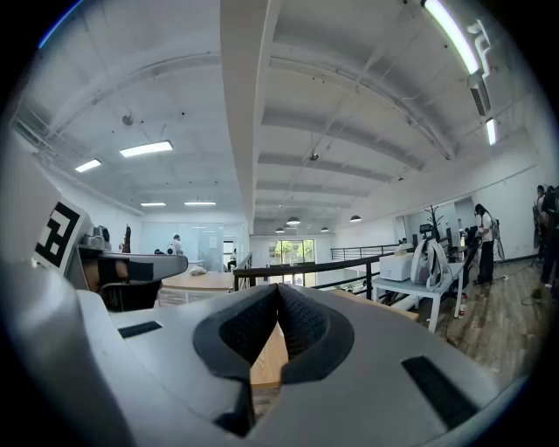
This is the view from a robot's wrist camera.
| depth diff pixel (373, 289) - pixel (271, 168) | -9 ft |
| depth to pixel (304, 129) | 8 ft |
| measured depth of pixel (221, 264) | 17 ft |
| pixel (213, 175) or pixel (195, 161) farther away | Pixel (213, 175) |
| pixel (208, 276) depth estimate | 6 ft |
